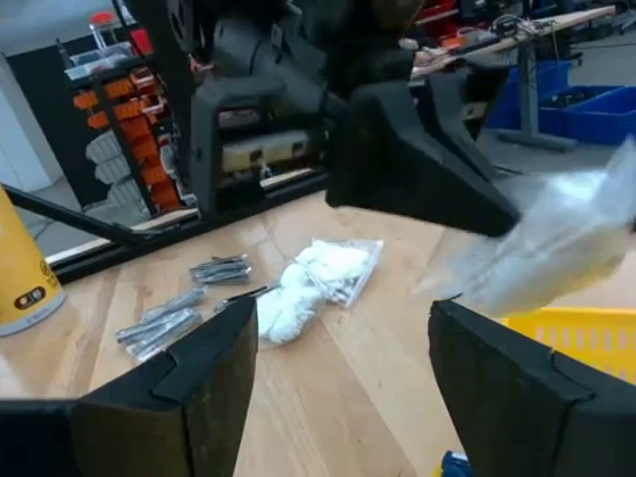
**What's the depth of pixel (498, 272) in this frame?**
about 165 mm

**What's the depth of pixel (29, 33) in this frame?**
about 4276 mm

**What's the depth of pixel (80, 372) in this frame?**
about 434 mm

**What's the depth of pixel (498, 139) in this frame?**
about 3317 mm

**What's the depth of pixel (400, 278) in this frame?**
about 443 mm

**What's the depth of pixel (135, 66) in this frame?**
about 2423 mm

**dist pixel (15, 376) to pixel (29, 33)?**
about 5177 mm

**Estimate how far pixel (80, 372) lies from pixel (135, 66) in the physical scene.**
about 2427 mm

